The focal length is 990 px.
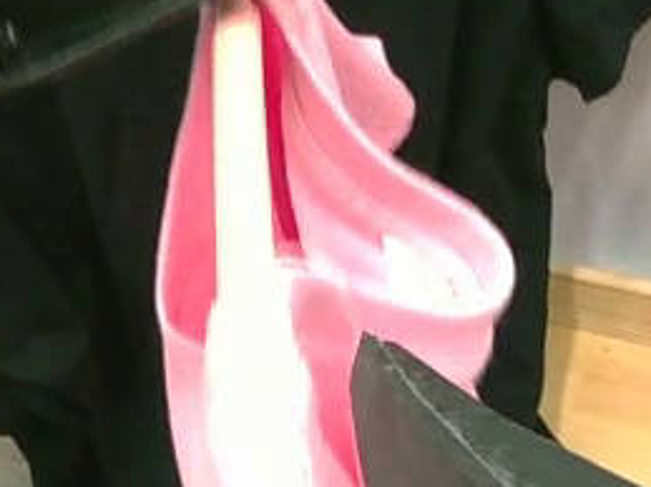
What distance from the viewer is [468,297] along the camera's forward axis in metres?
0.239

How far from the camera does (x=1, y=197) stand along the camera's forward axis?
420 millimetres

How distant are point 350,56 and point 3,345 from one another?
0.239 metres

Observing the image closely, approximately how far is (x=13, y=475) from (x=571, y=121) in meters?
0.481

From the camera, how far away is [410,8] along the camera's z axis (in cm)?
52.6

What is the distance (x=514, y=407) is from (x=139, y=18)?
0.484 m

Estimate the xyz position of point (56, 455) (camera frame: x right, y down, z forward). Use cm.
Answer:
(-15.7, 12.4, 56.1)

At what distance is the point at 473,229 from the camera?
0.247 m

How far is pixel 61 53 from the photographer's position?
0.208 meters

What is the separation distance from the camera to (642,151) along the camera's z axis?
2.440 feet

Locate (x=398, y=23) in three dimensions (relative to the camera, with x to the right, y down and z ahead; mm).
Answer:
(36, -114, 524)

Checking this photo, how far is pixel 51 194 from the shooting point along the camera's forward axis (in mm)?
435

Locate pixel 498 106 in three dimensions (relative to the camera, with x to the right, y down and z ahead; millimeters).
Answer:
(97, -78, 585)

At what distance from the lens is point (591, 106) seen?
735 mm

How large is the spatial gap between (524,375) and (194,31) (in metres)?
0.323

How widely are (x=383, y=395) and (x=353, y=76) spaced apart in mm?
146

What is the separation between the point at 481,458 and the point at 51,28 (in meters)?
0.152

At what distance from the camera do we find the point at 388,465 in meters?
0.130
